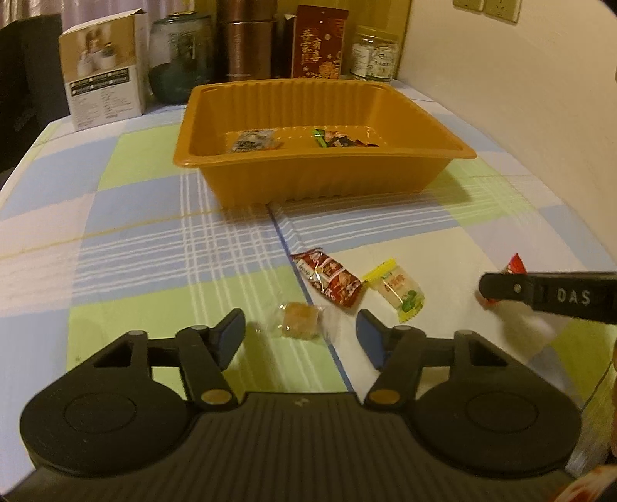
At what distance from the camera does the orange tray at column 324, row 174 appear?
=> 23.0 centimetres
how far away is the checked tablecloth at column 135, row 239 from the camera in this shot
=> 21.2 centimetres
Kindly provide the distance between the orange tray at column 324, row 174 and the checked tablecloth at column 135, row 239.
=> 16.6 centimetres
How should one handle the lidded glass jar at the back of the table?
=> Grip it firmly and keep it upright
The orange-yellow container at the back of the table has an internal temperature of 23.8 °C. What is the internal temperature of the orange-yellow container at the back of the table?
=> 23.8 °C
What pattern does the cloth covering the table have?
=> Large pastel checks
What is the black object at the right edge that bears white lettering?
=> A RealSense camera
